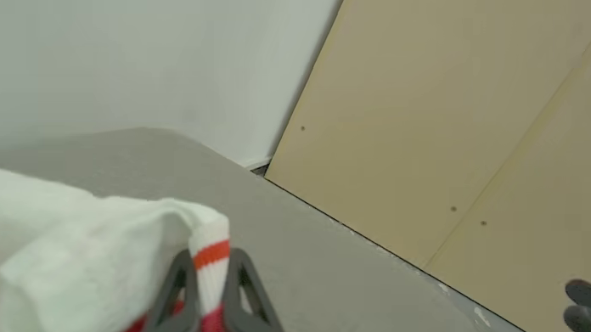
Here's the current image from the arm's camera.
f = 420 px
Operator: Give the pixel coordinates of a tan board.
Robot: [548, 100]
Operator: Estimate the distance between the camera and the spot at [89, 30]. Round it.
Robot: Along the camera's viewing axis, the spot at [89, 30] is 57 cm out.
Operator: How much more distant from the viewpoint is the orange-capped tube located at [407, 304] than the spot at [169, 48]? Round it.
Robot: I don't see the orange-capped tube anywhere in the frame.
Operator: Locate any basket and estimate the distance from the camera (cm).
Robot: This photo doesn't show any basket.
